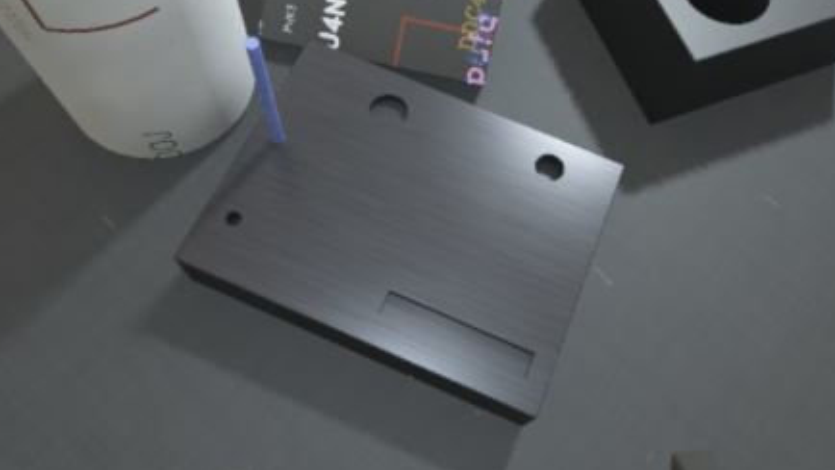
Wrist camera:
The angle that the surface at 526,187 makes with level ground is 0 degrees.
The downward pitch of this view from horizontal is 69 degrees.
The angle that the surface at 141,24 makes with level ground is 90 degrees.
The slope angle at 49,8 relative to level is 90 degrees.
